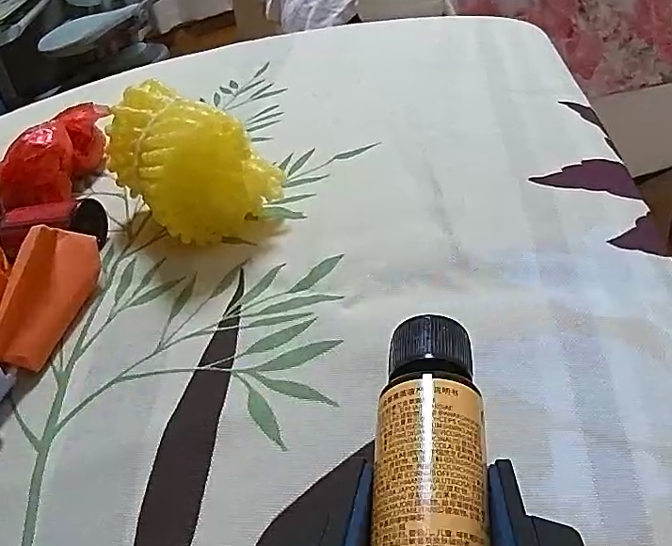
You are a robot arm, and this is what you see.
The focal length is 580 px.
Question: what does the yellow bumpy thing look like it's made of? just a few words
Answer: soft foam or plastic netting

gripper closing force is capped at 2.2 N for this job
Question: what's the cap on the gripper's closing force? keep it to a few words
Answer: 2.2 N

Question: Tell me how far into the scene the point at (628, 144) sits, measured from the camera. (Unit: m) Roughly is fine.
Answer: 0.80

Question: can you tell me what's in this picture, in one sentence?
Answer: a gripper is at a small bottle with a black cap and a tan label, over a pale leaf-patterned tablecloth with a crumpled yellow item and some red and orange items off to the left.

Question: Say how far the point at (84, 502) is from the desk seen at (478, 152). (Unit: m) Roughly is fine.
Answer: 0.20

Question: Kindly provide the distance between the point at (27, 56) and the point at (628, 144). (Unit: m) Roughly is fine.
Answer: 2.66

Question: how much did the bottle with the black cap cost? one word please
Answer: unknown

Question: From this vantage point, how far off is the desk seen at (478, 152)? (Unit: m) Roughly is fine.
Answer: 0.24

